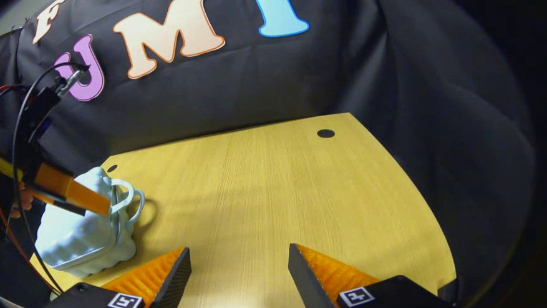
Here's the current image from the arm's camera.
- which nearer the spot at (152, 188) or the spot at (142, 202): spot at (142, 202)
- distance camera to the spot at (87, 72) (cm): 46
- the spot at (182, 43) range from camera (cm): 53
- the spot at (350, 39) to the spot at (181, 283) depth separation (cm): 50
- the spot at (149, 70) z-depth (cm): 55
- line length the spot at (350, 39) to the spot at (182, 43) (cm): 60
